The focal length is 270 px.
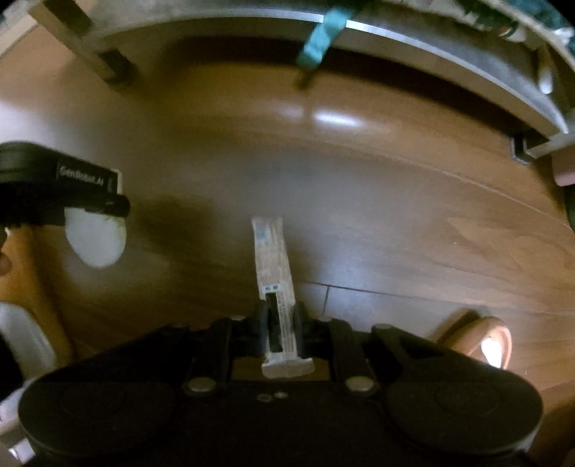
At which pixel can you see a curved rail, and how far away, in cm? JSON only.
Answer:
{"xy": [431, 40], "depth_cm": 15.8}

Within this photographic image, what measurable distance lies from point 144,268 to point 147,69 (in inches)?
10.16

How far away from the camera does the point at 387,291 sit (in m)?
0.270

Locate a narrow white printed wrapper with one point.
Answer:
(273, 259)

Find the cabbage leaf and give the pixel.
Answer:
(97, 237)

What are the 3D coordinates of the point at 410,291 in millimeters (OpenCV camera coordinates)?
(141, 51, 270)

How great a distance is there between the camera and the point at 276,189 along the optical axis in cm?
26.7

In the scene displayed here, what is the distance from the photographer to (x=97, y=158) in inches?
10.46

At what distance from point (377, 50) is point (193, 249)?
0.277 meters

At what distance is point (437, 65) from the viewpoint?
0.607ft

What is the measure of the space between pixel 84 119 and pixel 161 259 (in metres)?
0.238

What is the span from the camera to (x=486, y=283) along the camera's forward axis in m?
0.270

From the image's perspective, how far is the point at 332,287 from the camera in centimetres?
27.0

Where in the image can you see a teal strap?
(320, 43)

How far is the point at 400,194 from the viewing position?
26.7 cm

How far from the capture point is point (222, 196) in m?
0.267

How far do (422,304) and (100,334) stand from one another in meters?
0.397

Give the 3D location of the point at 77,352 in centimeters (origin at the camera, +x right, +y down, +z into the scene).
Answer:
(-29.2, 15.2, 27.2)
